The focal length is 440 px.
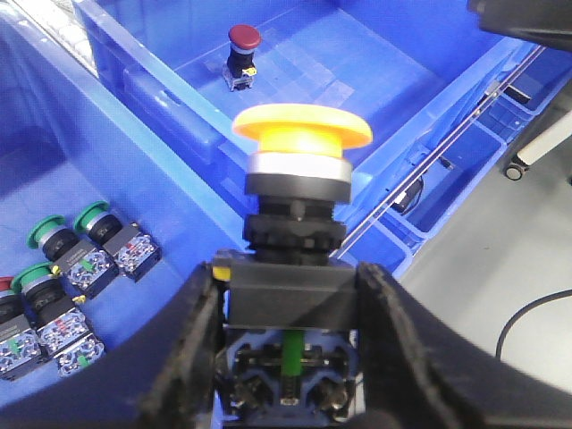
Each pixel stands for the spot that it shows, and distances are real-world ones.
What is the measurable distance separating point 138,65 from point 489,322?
127.0 cm

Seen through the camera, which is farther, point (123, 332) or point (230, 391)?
point (123, 332)

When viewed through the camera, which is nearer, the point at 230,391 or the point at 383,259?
the point at 230,391

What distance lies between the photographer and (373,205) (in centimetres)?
49.5

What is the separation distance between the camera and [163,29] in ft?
1.647

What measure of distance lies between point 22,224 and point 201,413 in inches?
15.79

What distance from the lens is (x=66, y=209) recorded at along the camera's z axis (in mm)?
439

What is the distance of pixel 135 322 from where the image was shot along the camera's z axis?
1.291 feet

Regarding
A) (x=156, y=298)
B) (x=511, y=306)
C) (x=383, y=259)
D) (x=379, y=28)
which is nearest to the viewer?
(x=156, y=298)

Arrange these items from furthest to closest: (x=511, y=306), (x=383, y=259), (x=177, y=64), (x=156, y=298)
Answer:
(x=511, y=306) > (x=383, y=259) > (x=177, y=64) > (x=156, y=298)

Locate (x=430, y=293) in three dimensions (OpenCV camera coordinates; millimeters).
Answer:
(432, 298, 1326)

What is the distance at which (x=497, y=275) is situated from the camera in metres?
1.385

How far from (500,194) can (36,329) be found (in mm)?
1563

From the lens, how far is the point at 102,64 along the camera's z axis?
41.7 centimetres

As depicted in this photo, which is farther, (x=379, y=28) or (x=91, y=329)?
(x=379, y=28)

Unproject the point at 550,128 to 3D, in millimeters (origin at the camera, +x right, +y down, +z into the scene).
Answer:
(870, -219, 1456)

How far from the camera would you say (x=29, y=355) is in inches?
13.50

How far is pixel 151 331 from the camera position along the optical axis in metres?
0.089

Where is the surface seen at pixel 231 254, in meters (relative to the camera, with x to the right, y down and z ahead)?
(-0.016, 0.017, 0.122)

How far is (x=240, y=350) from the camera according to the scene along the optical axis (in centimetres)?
11.6

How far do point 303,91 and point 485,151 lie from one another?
0.832 meters

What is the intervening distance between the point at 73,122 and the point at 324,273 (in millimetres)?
334

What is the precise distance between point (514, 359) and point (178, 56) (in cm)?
123.3
